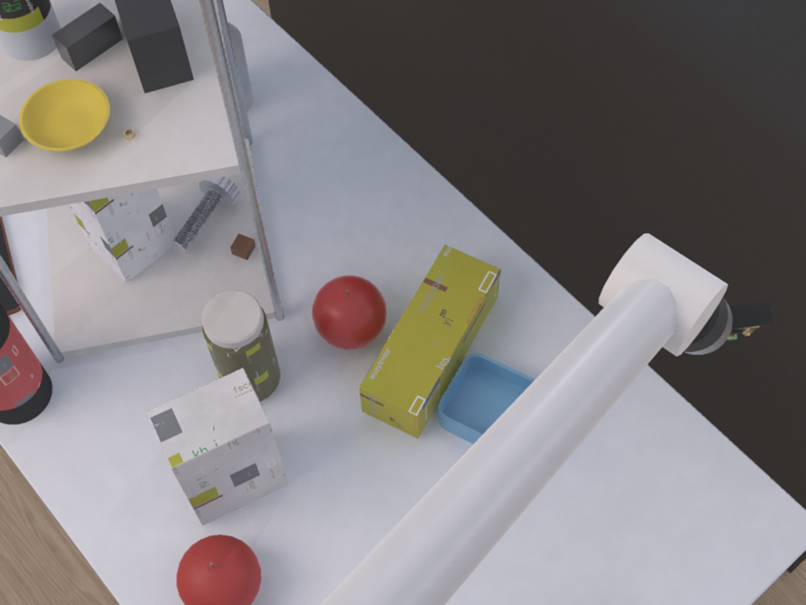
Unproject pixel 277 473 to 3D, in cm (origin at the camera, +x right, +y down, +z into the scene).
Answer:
(-13.0, 17.6, 117.4)

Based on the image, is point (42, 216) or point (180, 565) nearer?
point (180, 565)

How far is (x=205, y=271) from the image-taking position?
4.353 ft

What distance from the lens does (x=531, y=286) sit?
132.6cm

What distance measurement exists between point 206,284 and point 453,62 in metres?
0.581

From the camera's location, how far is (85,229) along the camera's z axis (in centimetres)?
129.3

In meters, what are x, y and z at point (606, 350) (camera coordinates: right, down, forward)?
(0.126, 0.030, 0.703)

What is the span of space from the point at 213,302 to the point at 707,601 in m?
0.583

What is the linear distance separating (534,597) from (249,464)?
318 mm

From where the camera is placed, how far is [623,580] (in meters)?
1.159

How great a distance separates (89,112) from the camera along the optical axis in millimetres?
1076

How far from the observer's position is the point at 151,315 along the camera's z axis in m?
1.300

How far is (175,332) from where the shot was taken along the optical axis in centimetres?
129.3

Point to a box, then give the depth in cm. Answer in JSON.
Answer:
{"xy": [220, 446], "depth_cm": 105.6}

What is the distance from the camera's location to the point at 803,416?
4.968ft

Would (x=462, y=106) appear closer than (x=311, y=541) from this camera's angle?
No

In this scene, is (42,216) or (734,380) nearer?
(42,216)

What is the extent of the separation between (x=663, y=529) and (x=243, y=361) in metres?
0.469
